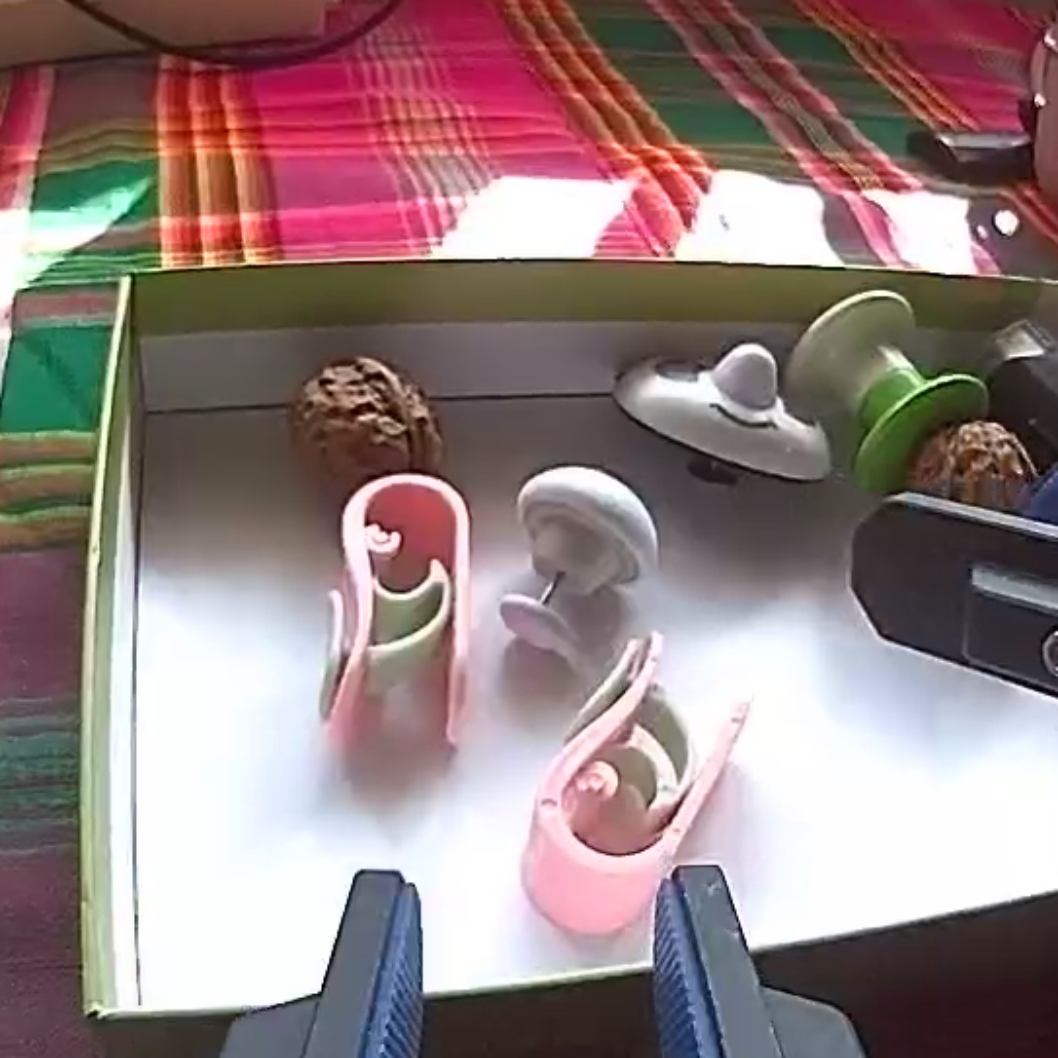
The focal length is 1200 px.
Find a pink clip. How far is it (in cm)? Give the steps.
Position in the image: (624, 792)
Edge pixels: (560, 754), (691, 827)
Apparent span = √((691 - 560)² + (827 - 754)²) = 150 px
Physical span ≈ 2.2 cm
Distance from the camera = focal length × physical span / apparent span = 1200 × 2.2 / 150 = 17.6 cm
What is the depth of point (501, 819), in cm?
18.5
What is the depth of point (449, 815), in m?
0.184
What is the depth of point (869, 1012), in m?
0.164
